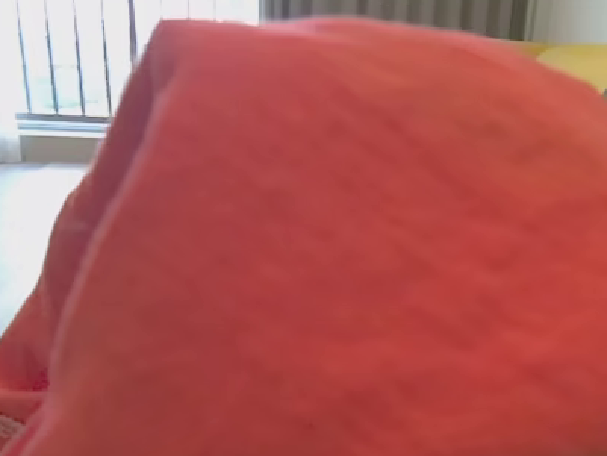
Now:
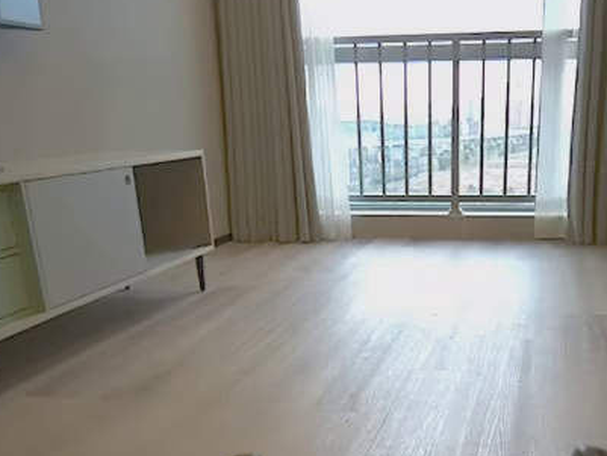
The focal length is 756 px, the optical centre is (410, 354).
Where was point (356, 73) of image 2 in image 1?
out of view
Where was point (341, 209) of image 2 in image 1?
[6, 128]
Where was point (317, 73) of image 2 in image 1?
out of view
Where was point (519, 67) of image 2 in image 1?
out of view
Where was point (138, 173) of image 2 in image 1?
out of view
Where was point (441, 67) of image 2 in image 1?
out of view
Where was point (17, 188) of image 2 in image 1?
out of view
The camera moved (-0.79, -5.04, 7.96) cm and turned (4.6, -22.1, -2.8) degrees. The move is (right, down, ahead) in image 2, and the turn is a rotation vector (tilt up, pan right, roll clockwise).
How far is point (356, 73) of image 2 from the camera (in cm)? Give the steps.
Same point in image 1: out of view, so can't triangulate
Depth: about 374.4 cm
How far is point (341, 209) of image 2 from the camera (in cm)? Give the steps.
Same point in image 1: (6, 128)
Lens distortion: small
Corrected for the turn = (6, 128) rotated by (-4.6, 22.1, 2.8) degrees = (343, 204)
Parallax in y = 204 - 209 = -5 px, too small to triangulate
Depth: about 384.3 cm
